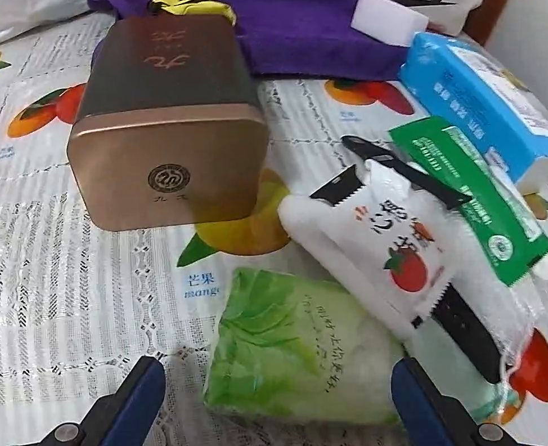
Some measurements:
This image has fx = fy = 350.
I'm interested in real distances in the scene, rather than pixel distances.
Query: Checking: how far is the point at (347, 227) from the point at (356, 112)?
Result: ~143 mm
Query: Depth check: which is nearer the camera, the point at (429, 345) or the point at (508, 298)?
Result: The point at (429, 345)
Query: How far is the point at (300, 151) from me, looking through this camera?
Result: ~214 mm
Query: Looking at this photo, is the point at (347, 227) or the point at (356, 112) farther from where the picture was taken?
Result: The point at (356, 112)
